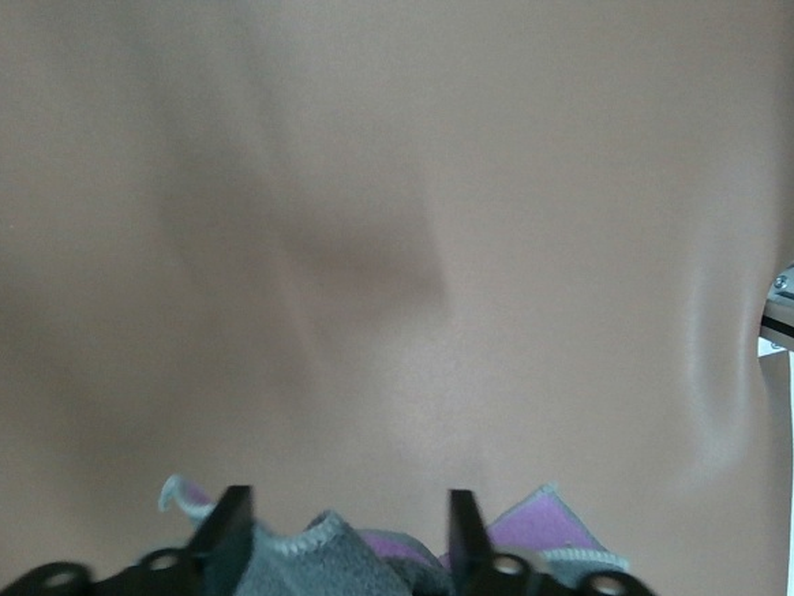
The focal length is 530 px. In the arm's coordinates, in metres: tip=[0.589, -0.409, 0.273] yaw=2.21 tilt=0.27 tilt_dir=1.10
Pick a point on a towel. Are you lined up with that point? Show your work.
Towel: at (339, 592)
Spot straight below the gripper: (350, 533)
Error right in the image ≈ -0.005 m
Error up in the image ≈ -0.005 m
Image right, in the arm's axes = (cos(yaw), sin(yaw)) = (cos(2.21), sin(2.21)) = (-0.597, 0.803)
Image up, in the arm's axes = (-sin(yaw), cos(yaw)) = (-0.803, -0.597)
Move = error right × image right + error up × image up = -0.005 × (-0.597, 0.803) + (-0.005) × (-0.803, -0.597) = (0.007, -0.001) m
New position = tip + move = (0.589, -0.409) + (0.007, -0.001) = (0.596, -0.410) m
Length of the move = √(0.007² + (-0.001)²) = 0.007 m
Lined up (within 0.02 m)? 0.007 < 0.02, so yes
